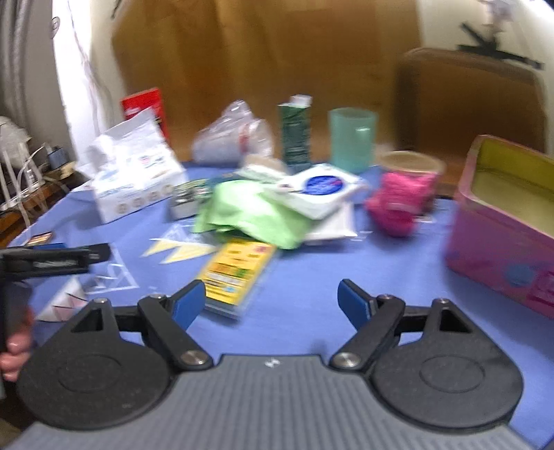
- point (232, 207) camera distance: 10.4 inches
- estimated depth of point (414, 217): 8.7 inches
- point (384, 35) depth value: 13.8 inches
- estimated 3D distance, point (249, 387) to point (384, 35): 21.1 inches
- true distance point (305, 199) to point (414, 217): 4.3 inches
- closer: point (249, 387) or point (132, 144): Point (249, 387)
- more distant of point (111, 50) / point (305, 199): Point (111, 50)
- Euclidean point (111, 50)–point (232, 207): 28.4 inches
